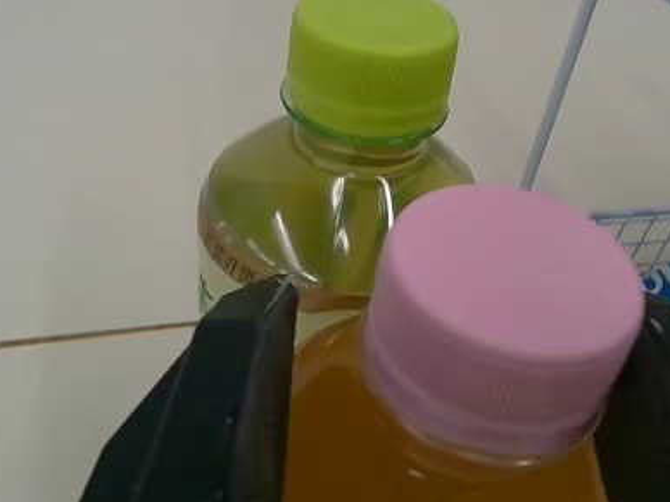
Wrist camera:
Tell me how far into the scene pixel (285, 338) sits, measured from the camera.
Pixel (285, 338) sits about 3.6 in away.
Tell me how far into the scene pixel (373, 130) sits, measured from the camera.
Pixel (373, 130) sits about 4.6 in away.
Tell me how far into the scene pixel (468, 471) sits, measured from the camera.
Pixel (468, 471) sits about 3.1 in away.
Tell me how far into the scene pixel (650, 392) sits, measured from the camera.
Pixel (650, 392) sits about 2.9 in away.
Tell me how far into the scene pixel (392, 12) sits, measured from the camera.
Pixel (392, 12) sits about 4.6 in away.
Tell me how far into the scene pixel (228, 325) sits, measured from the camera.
Pixel (228, 325) sits about 3.3 in away.
